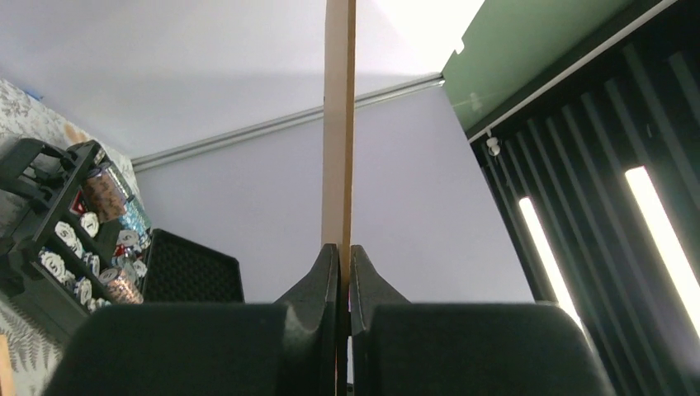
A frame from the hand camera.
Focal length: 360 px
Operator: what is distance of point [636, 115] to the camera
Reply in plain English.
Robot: The estimated depth of point [636, 115] from the camera is 1.81 m.
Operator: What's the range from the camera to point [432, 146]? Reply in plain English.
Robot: The distance between the lens and point [432, 146] is 1.09 m.
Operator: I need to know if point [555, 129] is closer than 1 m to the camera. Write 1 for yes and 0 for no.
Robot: 0
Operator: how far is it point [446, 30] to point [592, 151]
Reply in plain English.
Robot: The distance separating point [446, 30] and point [592, 151] is roughly 1.69 m.
